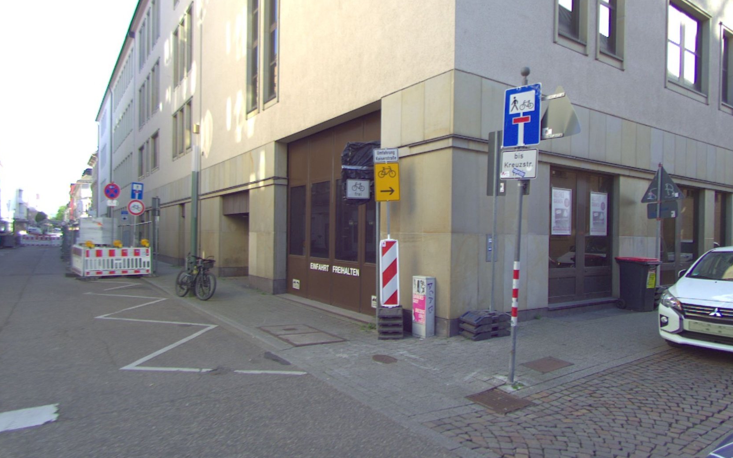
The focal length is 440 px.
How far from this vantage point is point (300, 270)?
467 inches

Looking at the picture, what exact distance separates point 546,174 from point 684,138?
542 centimetres

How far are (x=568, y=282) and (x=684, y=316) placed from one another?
104 inches

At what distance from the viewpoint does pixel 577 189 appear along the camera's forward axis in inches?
335

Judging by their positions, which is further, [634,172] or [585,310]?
[634,172]

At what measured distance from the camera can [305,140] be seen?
38.4 feet

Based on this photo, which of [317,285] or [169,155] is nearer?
[317,285]

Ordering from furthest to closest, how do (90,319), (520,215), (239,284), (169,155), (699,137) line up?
(169,155) > (239,284) > (699,137) > (90,319) > (520,215)

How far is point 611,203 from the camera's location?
9.45 metres

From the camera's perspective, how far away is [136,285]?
14.1 m

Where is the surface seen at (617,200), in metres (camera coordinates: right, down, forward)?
(5.40, -0.59, 9.37)

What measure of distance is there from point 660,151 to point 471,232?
6.26m

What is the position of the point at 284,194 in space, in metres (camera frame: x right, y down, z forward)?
(-2.30, -0.94, 12.31)

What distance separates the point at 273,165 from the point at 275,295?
11.2 feet

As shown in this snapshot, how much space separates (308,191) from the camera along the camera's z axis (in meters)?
11.4

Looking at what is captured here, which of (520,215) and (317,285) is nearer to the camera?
(520,215)

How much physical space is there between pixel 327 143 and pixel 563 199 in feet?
17.8

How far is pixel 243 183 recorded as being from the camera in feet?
46.3

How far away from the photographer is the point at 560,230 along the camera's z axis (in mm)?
8358

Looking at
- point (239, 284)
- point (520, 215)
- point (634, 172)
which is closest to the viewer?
point (520, 215)

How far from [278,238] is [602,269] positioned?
316 inches

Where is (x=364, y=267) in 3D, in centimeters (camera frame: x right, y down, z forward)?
(-3, 79, 934)

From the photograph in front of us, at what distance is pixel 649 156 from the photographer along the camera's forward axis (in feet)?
32.4
